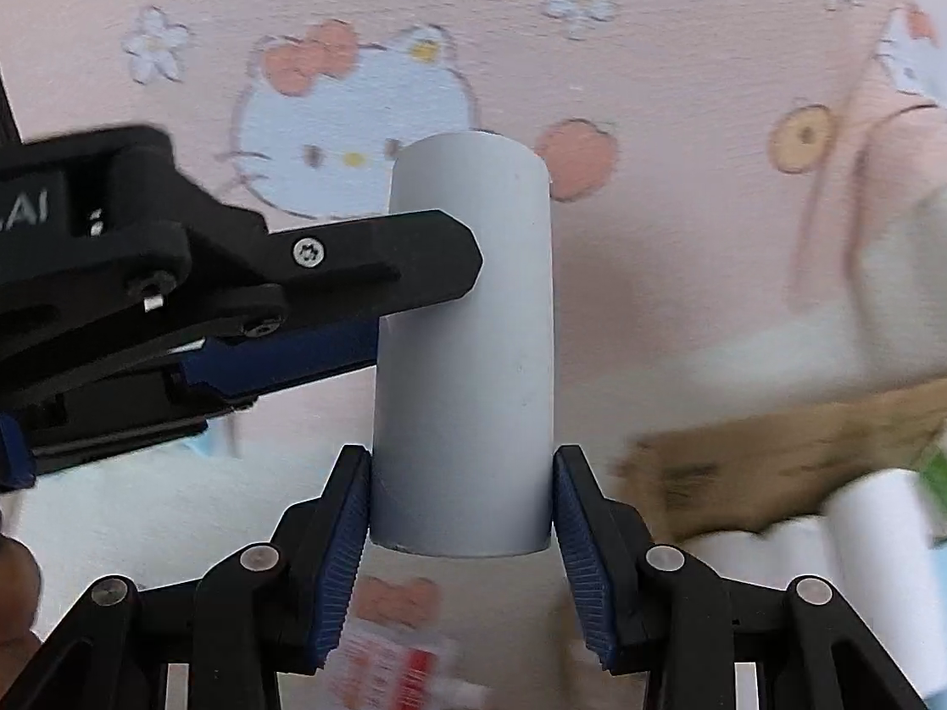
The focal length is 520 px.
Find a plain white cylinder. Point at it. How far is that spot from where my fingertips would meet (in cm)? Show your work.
Where the fingertips would meet: pixel (458, 459), depth ~ 12.9 cm
Plain white cylinder: pixel (466, 344), depth ~ 11.7 cm
Ahead = object depth - fingertip depth = 11.7 - 12.9 = -1.2 cm
Right of the fingertips ~ 0.2 cm
Down from the fingertips ~ -3.0 cm
Straight-line distance = sqrt(ahead**2 + right**2 + down**2) = sqrt((-1.2)**2 + 0.2**2 + (-3.0)**2) = 3.2 cm
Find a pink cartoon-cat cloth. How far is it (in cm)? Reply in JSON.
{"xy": [537, 46], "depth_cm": 33.8}
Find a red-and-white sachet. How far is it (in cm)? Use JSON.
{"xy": [392, 683], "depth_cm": 27.0}
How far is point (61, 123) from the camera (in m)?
0.285
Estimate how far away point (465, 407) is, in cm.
11.3
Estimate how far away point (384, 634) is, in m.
0.296
